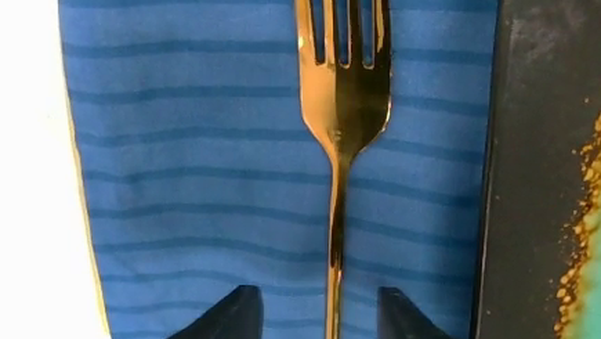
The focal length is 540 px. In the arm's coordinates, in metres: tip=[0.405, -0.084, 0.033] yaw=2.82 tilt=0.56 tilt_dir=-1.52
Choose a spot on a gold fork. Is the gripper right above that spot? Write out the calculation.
Gold fork: at (343, 94)
Where the gripper would land: (323, 282)
Offset right in the image ≈ 0.008 m
Offset up in the image ≈ 0.053 m
Image right, in the arm's axes = (cos(yaw), sin(yaw)) = (cos(2.82), sin(2.82)) = (-0.949, 0.316)
Image up, in the arm's axes = (-sin(yaw), cos(yaw)) = (-0.316, -0.949)
Move = offset right × image right + offset up × image up = 0.008 × (-0.949, 0.316) + 0.053 × (-0.316, -0.949) = (-0.024, -0.048) m
Goal = tip + move = (0.405, -0.084) + (-0.024, -0.048) = (0.381, -0.132) m
Distance to move = √((-0.024)² + (-0.048)²) = 0.054 m
Lined up (within 0.02 m)? 0.054 ≥ 0.02, so no
